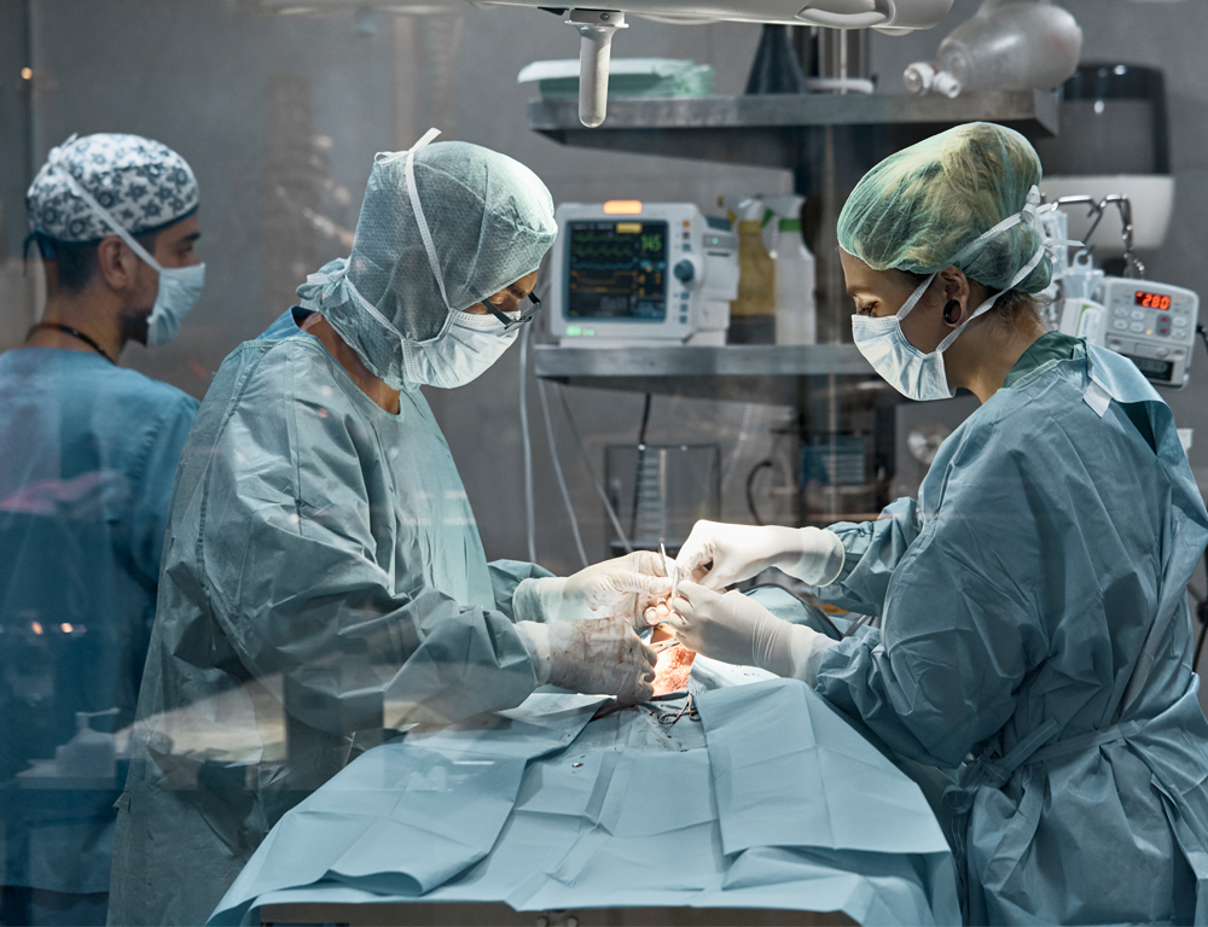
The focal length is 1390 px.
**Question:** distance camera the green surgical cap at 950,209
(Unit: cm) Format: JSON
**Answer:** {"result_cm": 165.6}

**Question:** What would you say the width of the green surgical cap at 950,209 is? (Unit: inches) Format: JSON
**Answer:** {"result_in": 9.0}

